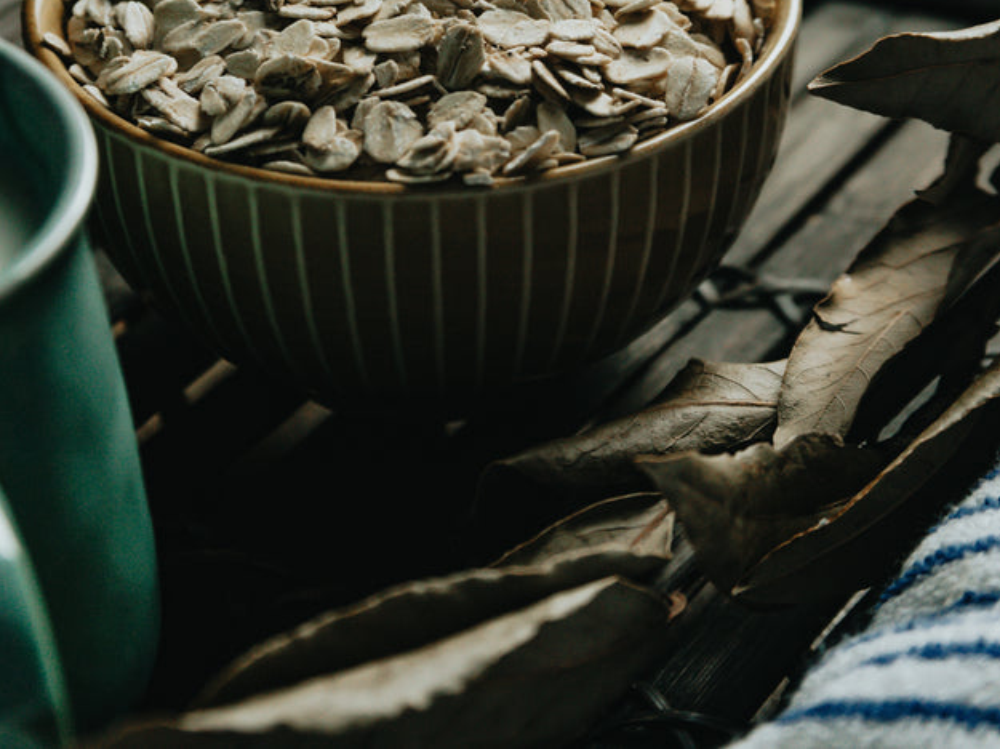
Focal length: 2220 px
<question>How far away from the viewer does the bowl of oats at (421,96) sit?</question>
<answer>Its depth is about 34.6cm.</answer>
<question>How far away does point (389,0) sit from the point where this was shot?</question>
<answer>Its depth is about 35.8cm.</answer>
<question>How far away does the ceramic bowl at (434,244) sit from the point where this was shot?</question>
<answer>About 33.7cm.</answer>
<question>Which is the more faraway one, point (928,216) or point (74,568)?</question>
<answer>I think point (928,216).</answer>
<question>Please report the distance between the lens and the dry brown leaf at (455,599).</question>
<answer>30.6cm from the camera.</answer>
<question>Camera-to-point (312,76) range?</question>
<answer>Looks like 34.6cm.</answer>
